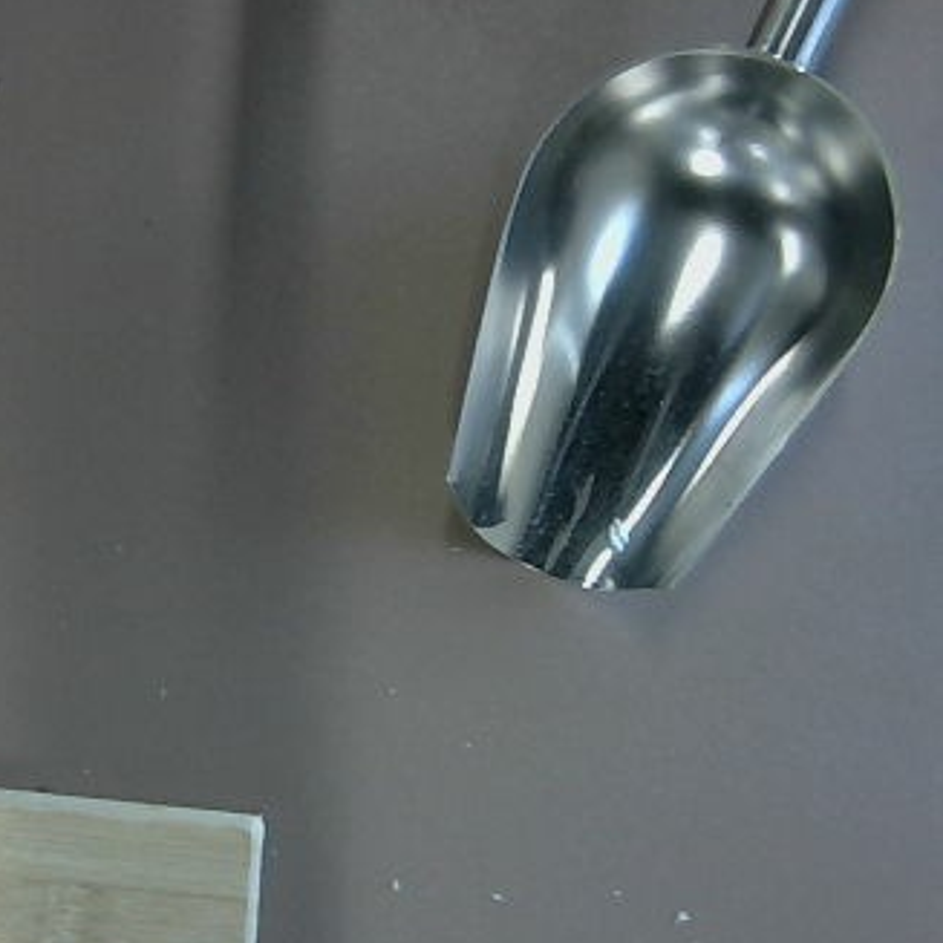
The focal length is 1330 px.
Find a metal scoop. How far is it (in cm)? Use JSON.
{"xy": [679, 330], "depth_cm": 36.0}
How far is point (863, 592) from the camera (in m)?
0.378
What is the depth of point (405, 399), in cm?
39.2
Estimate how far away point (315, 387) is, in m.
0.394
